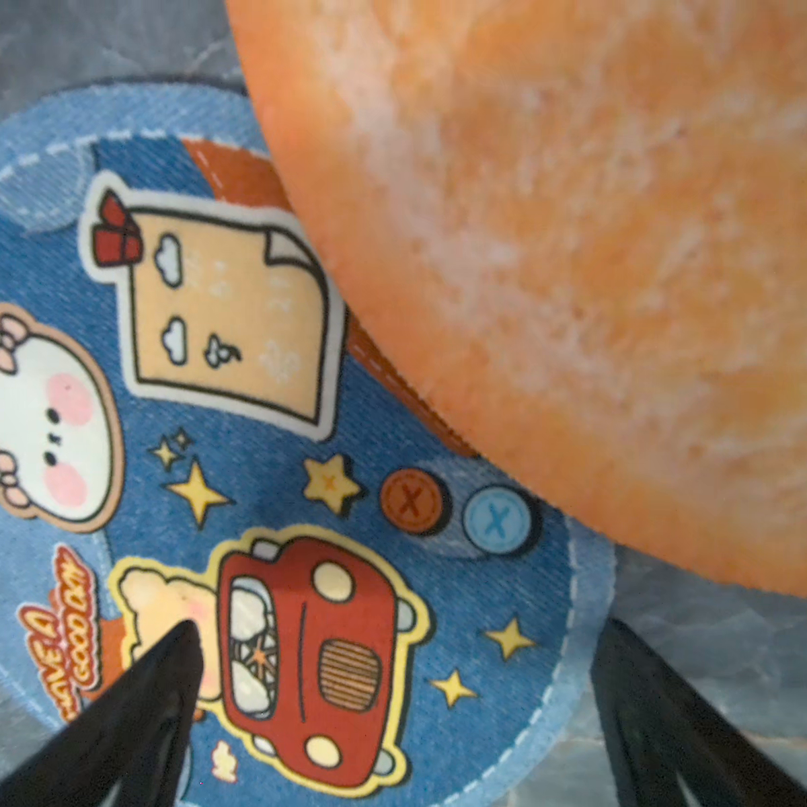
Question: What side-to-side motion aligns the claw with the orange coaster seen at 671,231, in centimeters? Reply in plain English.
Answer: 4.0 centimetres to the right, roughly.

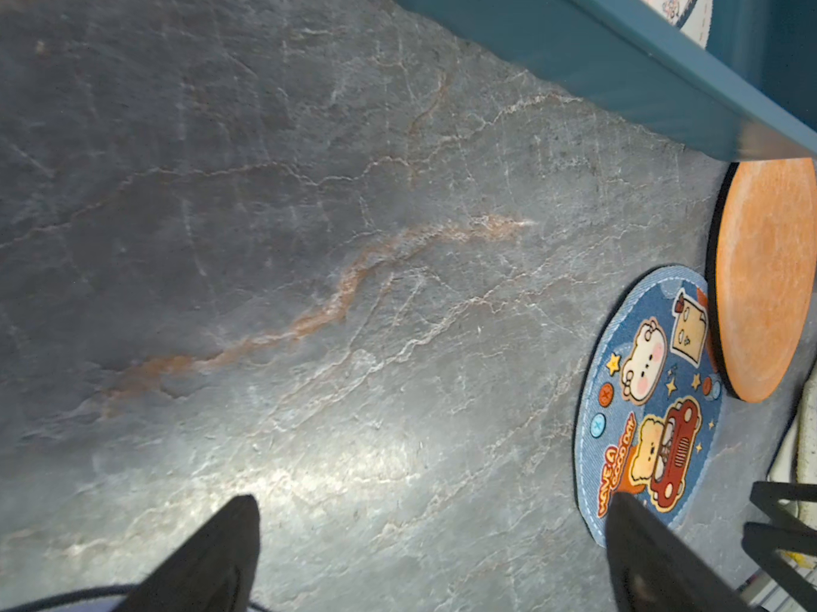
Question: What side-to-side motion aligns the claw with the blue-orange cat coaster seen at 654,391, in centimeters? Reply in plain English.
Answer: 15.1 centimetres to the right, roughly.

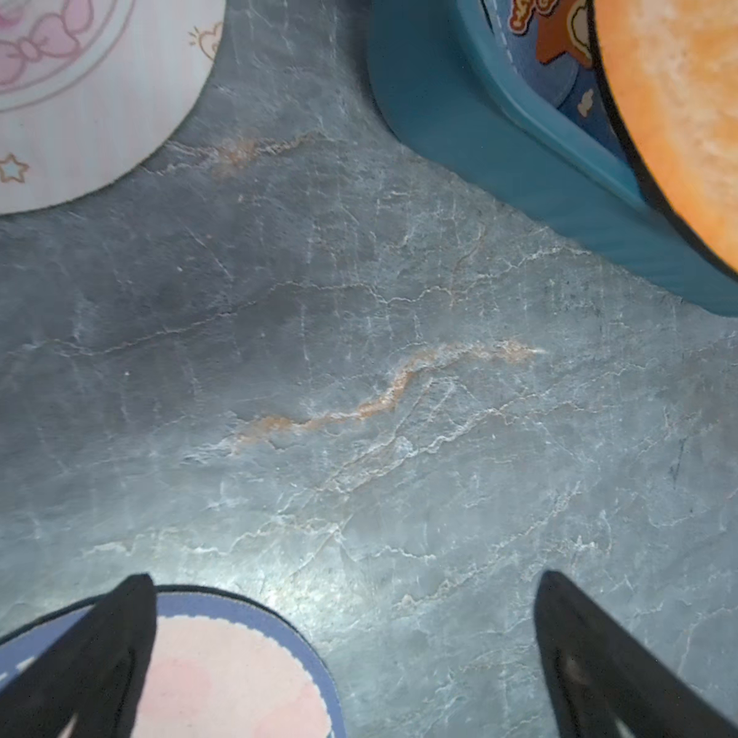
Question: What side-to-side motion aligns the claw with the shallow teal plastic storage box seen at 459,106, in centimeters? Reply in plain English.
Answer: 4.3 centimetres to the right, roughly.

